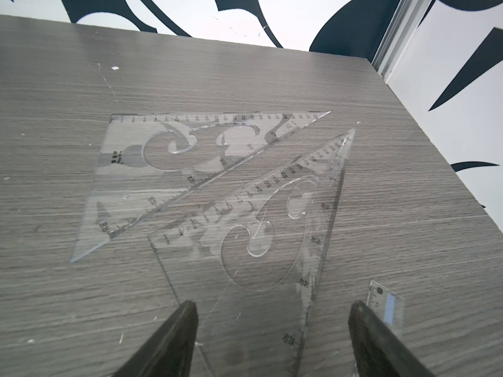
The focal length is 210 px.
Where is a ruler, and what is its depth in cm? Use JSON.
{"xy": [240, 254], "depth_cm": 15.3}
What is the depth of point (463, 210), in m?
0.218
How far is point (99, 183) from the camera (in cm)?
16.8
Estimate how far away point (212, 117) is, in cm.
23.4
